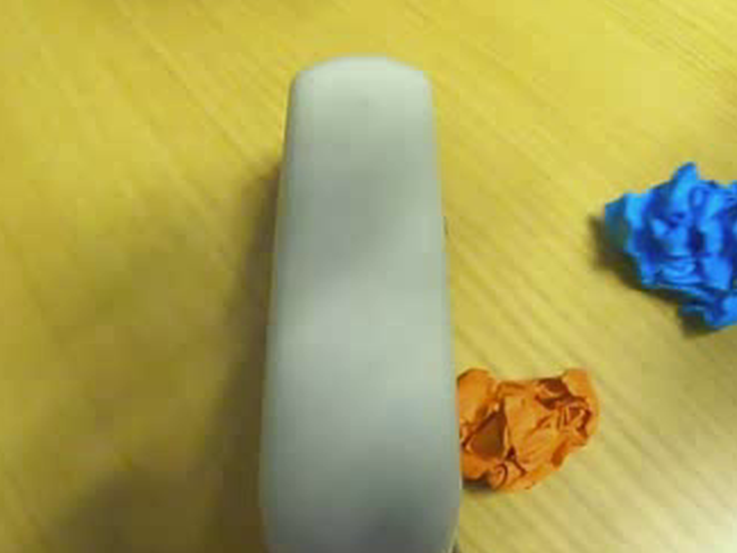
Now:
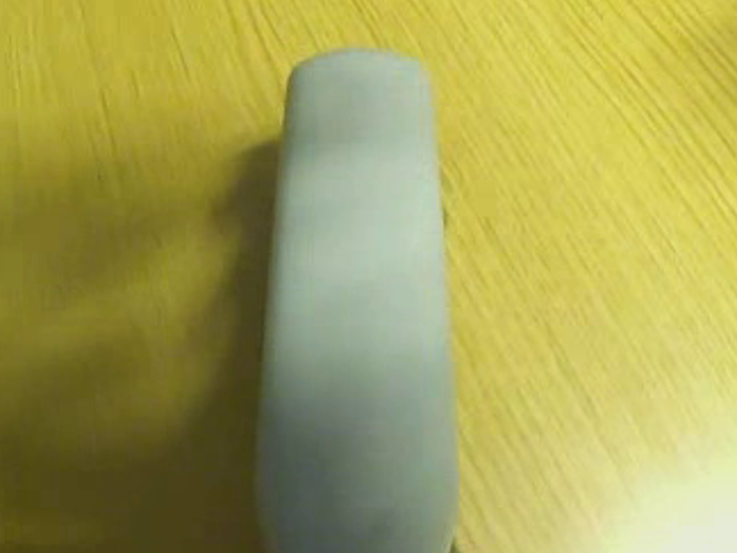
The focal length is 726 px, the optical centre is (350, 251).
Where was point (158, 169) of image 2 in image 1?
out of view
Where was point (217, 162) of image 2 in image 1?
out of view
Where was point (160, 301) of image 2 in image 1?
out of view
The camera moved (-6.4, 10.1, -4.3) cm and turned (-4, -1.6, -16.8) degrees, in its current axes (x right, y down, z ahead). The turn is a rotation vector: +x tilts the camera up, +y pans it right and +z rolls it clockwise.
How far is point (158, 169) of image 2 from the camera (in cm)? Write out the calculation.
Same point in image 1: out of view, so can't triangulate
Estimated depth ≈ 20.2 cm
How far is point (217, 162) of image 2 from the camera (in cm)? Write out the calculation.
Same point in image 1: out of view, so can't triangulate
Estimated depth ≈ 20.2 cm
